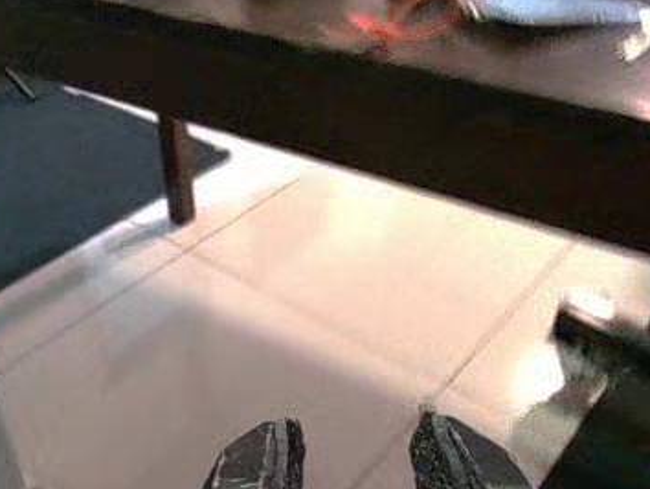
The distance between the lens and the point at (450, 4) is 43.4 centimetres.
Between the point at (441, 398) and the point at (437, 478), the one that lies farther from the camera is the point at (441, 398).
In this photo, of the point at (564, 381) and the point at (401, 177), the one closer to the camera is the point at (401, 177).
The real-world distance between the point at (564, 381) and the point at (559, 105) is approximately 104.7 centimetres.
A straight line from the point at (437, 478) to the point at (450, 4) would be 37.8 centimetres long.
